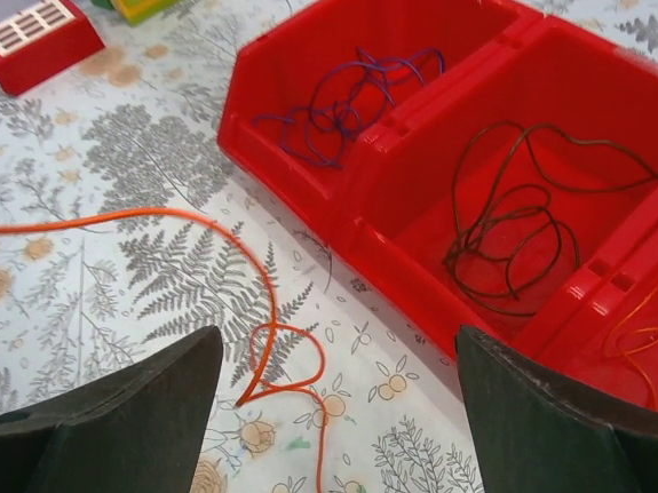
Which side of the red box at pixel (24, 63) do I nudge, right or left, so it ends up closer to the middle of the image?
left
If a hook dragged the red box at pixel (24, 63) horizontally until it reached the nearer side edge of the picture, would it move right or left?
left
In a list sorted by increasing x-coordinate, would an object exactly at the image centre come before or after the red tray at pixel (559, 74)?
before
